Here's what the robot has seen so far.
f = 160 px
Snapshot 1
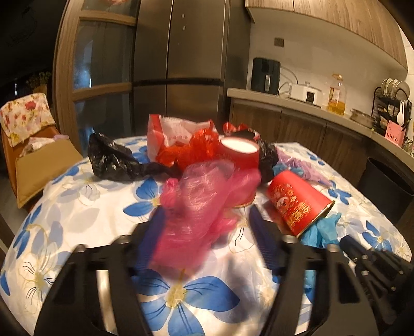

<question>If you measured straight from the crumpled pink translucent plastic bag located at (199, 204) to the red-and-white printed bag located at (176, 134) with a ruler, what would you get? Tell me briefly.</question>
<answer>Around 20.7 centimeters, point to point.</answer>
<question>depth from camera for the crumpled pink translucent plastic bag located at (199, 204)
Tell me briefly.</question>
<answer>Its depth is about 11.5 centimeters.</answer>
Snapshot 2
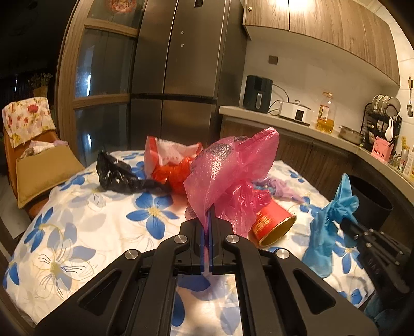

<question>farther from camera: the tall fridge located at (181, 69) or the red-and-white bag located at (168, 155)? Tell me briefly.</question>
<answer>The tall fridge is the farther one.</answer>
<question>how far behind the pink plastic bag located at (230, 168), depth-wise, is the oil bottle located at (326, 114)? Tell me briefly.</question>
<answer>Approximately 85.2 centimeters.</answer>
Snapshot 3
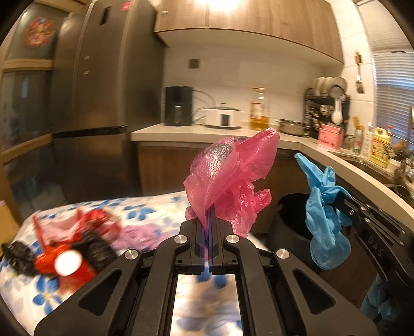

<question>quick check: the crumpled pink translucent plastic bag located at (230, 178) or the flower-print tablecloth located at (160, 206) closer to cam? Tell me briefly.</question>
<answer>Closer: the crumpled pink translucent plastic bag</answer>
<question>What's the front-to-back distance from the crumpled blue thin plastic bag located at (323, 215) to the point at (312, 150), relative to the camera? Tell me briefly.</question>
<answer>54.1 centimeters more distance.</answer>
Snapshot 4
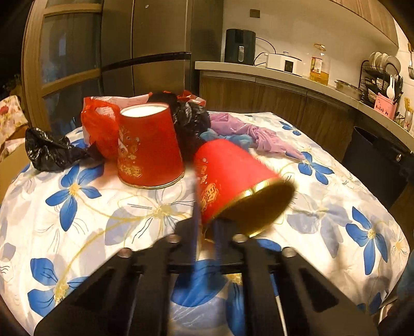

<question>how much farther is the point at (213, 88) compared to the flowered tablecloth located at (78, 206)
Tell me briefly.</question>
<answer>It's 71.7 centimeters deeper.</answer>
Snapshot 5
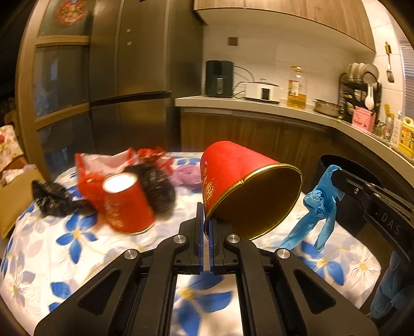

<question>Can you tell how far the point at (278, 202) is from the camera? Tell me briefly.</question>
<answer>13.2 centimeters or so.</answer>
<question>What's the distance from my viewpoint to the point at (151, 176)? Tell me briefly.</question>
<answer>Looks like 24.3 centimeters.</answer>
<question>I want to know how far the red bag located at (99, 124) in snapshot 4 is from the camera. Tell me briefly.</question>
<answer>Around 14.1 centimeters.</answer>
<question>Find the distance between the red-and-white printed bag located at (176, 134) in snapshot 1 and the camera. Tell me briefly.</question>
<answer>Maybe 29.4 centimeters.</answer>
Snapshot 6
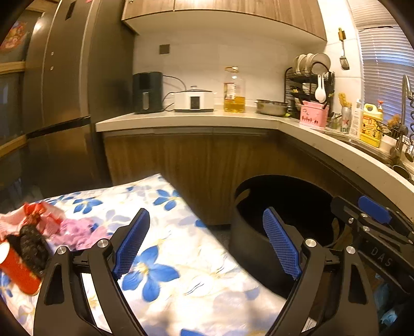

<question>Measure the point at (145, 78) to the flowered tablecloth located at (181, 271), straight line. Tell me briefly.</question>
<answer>My estimate is 113.2 centimeters.</answer>
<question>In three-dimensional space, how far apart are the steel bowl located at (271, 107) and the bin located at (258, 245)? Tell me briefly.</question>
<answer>Around 109.3 centimeters.</answer>
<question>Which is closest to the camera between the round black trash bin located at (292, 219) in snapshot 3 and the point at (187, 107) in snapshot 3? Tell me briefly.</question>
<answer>I'd say the round black trash bin located at (292, 219) in snapshot 3.</answer>
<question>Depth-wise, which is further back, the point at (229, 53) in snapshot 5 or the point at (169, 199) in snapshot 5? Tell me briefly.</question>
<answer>That would be the point at (229, 53) in snapshot 5.</answer>
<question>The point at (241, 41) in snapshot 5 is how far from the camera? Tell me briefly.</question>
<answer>Maybe 106.4 centimeters.</answer>
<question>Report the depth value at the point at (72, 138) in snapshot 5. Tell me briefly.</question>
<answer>I'd estimate 91.7 centimeters.</answer>
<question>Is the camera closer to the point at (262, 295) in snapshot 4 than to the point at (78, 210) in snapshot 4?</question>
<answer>Yep.</answer>
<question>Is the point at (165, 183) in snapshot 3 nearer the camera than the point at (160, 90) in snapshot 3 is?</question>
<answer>Yep.</answer>
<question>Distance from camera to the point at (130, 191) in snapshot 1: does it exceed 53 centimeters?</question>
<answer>Nope.</answer>
